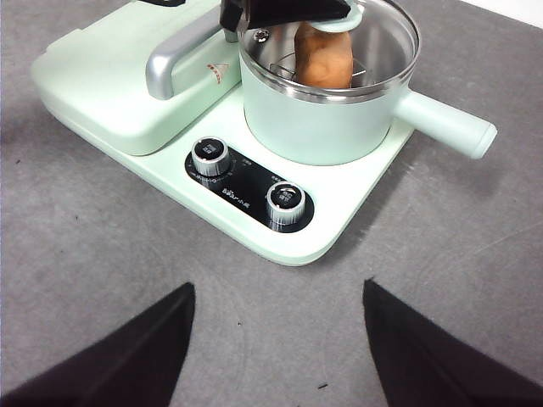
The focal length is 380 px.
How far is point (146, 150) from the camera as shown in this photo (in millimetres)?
358

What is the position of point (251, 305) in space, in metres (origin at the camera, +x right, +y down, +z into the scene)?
(-0.024, 0.093, 0.345)

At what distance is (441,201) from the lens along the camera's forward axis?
16.23 inches

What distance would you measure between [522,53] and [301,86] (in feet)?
1.464

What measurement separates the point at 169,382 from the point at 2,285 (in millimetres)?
334

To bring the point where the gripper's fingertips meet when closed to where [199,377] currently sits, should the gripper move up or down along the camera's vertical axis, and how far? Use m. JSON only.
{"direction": "down", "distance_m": 0.113}

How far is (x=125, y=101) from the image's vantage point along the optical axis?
35.7cm

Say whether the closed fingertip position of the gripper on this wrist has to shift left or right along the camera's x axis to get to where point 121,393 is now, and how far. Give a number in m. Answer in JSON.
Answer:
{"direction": "left", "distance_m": 0.032}

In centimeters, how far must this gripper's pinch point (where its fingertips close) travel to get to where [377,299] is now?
3.2

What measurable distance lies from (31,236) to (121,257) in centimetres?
9.4

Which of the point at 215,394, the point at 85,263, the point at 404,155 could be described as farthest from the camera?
the point at 404,155

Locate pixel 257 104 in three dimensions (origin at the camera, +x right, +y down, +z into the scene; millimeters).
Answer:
(-19, -88, 343)

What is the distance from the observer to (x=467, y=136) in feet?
1.016

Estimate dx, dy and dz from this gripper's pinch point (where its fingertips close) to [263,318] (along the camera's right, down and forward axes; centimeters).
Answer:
(-1.4, 7.3, 21.6)

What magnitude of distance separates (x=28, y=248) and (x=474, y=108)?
53.2 centimetres

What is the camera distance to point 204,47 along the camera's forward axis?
39.1 centimetres

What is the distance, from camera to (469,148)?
0.312 metres

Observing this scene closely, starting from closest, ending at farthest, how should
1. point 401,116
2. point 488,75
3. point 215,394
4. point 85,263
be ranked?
point 215,394, point 401,116, point 85,263, point 488,75

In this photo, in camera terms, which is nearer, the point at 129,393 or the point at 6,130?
the point at 129,393

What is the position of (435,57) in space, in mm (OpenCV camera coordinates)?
(223, -206, 546)

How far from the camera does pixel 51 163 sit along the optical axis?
0.426m

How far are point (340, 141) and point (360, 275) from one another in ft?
0.423

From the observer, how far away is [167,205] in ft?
1.312

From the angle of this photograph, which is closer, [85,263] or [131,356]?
[131,356]

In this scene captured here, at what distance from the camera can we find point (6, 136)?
444 mm

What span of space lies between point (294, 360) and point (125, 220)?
0.215 m

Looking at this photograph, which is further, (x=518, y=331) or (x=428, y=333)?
(x=518, y=331)
